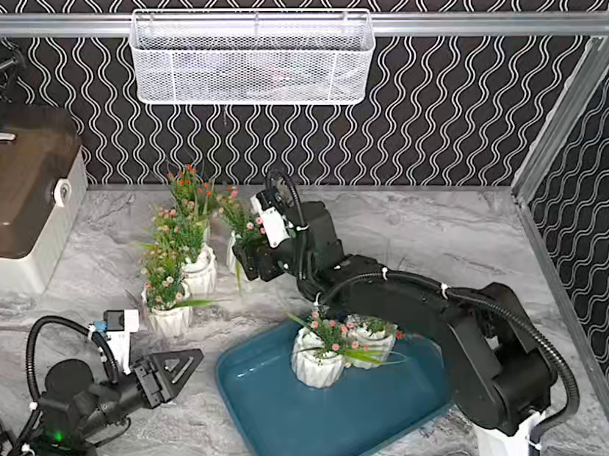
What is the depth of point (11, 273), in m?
0.99
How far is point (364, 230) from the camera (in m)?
1.15
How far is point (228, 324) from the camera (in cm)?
100.6
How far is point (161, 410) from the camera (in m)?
0.91
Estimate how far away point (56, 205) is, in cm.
102.0
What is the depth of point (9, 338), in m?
0.99
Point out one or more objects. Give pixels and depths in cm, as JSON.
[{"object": "brown storage box lid", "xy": [39, 144], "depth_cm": 101.1}]
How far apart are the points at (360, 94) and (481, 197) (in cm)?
45.5
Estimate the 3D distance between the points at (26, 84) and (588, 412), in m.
1.16
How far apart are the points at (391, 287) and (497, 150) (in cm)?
68.5
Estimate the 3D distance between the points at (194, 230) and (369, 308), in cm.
40.1
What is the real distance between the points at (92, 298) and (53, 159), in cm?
27.1
